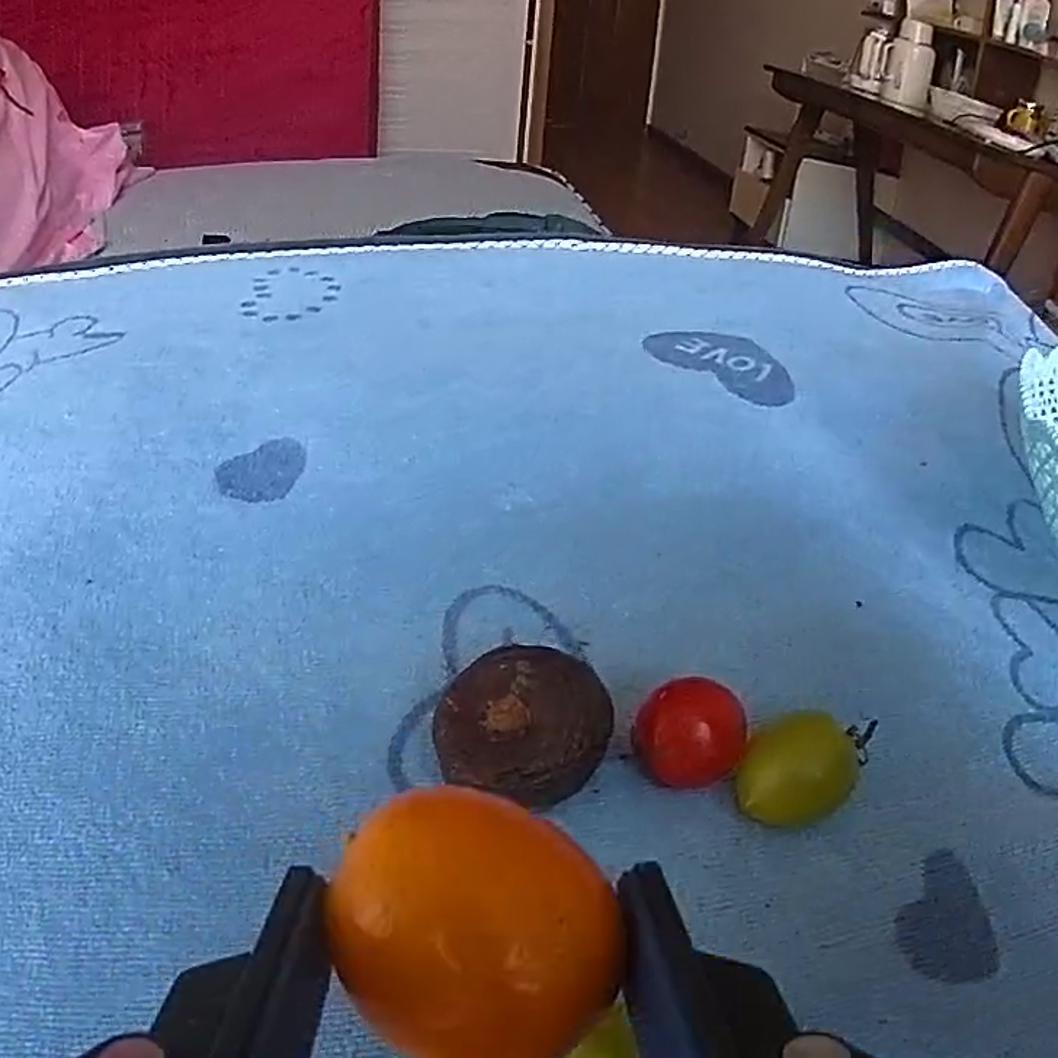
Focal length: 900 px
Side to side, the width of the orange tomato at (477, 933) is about 39 mm.
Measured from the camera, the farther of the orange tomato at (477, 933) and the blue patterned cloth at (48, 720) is the blue patterned cloth.
